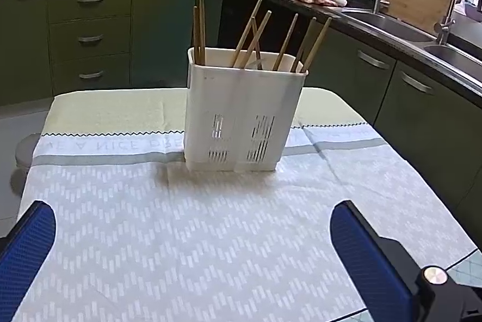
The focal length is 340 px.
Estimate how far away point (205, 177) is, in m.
0.448
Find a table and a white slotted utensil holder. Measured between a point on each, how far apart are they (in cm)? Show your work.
Table: at (195, 267), depth ≈ 32.5 cm
White slotted utensil holder: at (243, 112), depth ≈ 40.8 cm
Difference in the image plane ≈ 17.3 cm
Depth difference = 40.8 - 32.5 = 8.3 cm
Straight-line distance = sqrt(difference in the image plane^2 + depth difference^2) = sqrt(17.3^2 + 8.3^2) = 19.2 cm
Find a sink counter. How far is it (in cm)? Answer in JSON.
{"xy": [461, 59], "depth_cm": 96.4}
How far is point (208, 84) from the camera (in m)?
0.384
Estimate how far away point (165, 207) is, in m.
0.395
